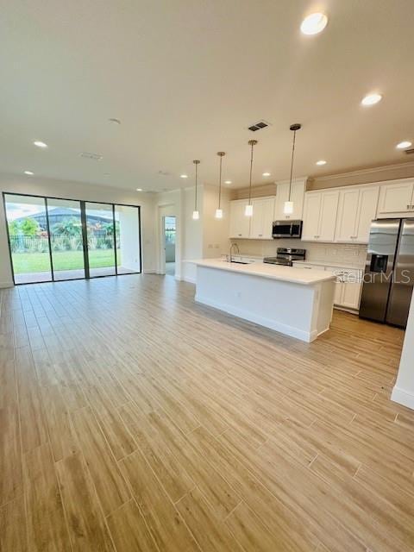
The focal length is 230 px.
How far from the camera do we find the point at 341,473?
151 centimetres

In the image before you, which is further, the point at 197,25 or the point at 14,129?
the point at 14,129

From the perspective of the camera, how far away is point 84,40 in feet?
5.63

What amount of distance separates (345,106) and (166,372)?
137 inches

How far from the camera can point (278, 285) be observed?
3.69 metres

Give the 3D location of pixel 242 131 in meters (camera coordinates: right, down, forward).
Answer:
(0.49, -1.97, 3.10)

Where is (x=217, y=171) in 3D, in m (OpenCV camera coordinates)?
(0.24, -2.34, 5.09)

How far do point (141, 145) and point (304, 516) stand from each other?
450 cm

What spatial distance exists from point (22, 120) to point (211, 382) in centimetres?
398

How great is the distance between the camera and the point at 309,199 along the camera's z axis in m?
5.23

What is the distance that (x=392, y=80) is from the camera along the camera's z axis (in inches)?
80.0

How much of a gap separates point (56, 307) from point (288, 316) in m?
4.43

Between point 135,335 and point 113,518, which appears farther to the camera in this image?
point 135,335

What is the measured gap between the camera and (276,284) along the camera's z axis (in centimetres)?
371

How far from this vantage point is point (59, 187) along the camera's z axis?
6.48 m

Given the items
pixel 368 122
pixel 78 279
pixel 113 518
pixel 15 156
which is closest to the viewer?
pixel 113 518

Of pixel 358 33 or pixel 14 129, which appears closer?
pixel 358 33

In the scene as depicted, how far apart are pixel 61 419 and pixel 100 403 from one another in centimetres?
30

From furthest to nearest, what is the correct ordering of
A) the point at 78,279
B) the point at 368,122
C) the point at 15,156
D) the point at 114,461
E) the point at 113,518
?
the point at 78,279
the point at 15,156
the point at 368,122
the point at 114,461
the point at 113,518

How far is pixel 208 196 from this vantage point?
6531 mm

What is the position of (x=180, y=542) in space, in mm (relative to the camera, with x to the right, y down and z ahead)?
(-131, 1334, 1139)

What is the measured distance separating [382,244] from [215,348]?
3.52 metres

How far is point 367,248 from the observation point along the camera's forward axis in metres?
4.30
